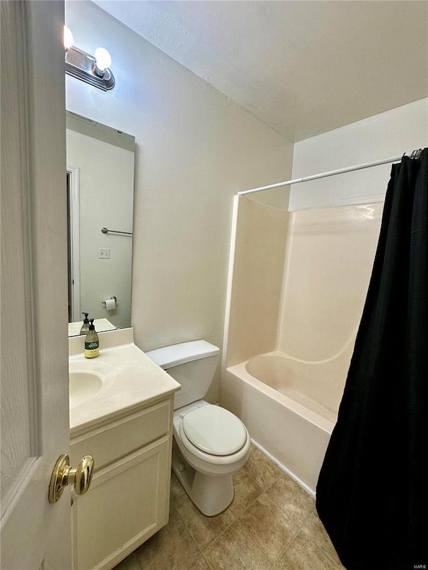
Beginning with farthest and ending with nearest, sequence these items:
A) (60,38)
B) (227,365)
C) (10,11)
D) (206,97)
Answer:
(227,365)
(206,97)
(60,38)
(10,11)

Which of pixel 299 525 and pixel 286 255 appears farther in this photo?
pixel 286 255

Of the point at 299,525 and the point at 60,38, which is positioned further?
the point at 299,525

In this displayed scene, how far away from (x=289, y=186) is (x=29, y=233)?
7.84 ft

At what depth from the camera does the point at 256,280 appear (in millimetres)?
2074

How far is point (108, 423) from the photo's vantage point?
0.85 m

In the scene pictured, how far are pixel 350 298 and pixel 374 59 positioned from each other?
1494mm

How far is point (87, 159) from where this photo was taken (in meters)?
1.17

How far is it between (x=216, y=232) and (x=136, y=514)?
1.58 meters

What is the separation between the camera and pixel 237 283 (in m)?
1.91

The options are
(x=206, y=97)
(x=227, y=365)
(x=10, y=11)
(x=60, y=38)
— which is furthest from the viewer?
(x=227, y=365)

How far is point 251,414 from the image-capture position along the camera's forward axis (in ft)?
5.79

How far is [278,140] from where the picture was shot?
2066mm

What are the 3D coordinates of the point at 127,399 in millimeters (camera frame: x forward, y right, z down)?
(903, -329, 435)

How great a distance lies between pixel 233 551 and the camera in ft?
3.71

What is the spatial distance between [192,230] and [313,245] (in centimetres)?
116

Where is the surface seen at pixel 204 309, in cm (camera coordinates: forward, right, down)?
(179, -7, 19)

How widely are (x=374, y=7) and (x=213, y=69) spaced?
0.82 meters

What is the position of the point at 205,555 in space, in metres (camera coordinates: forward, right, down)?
(1.11, -0.04, 1.26)

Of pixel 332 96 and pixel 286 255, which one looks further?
pixel 286 255

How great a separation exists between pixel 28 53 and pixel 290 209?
2.29 metres

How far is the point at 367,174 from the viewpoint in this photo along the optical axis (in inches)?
71.3

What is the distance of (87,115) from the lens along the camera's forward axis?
114 centimetres
